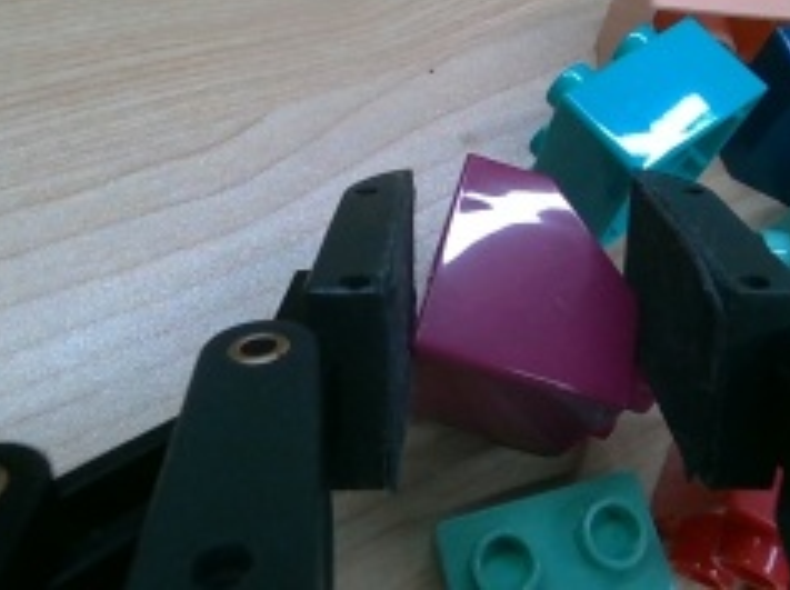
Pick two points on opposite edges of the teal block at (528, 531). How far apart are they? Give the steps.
True span ≈ 3.0 cm
Edges: (438, 531), (655, 531)
Span in the image = 655 - 438 = 217 px
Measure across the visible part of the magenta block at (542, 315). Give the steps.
True span ≈ 2.7 cm
Edges: (428, 282), (636, 342)
Span in the image = √((636 - 428)² + (342 - 282)²) = 216 px
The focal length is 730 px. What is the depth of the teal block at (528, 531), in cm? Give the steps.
Depth = focal length · true span / span in the image = 730 · 3.0 / 217 = 10.1 cm
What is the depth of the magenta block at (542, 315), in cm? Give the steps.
Depth = focal length · true span / span in the image = 730 · 2.7 / 216 = 9.1 cm
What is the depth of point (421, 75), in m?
0.154
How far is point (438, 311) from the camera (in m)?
0.086
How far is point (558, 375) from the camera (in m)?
0.085
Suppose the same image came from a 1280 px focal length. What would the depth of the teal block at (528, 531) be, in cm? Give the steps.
Depth = focal length · true span / span in the image = 1280 · 3.0 / 217 = 17.7 cm
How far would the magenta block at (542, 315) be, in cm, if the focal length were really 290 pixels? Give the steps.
Depth = focal length · true span / span in the image = 290 · 2.7 / 216 = 3.6 cm
